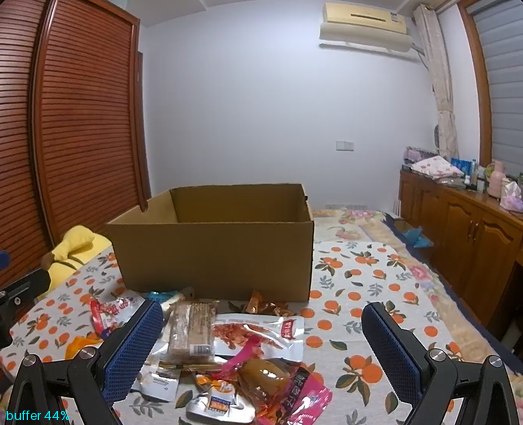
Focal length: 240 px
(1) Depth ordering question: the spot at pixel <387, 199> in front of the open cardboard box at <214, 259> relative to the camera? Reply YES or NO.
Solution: NO
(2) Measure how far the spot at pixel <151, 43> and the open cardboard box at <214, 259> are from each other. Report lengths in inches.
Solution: 105.6
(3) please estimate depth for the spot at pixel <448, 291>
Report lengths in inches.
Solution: 26.2
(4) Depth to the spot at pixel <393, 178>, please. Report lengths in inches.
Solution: 82.6
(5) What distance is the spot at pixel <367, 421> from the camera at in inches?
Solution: 5.4
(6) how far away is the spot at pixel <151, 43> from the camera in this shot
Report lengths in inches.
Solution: 74.2
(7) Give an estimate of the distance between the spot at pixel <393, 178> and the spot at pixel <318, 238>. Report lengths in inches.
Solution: 56.6
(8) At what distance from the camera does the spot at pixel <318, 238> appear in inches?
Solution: 47.0
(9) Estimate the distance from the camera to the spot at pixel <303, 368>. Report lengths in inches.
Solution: 7.6
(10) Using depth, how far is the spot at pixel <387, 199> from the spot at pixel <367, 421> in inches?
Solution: 93.2
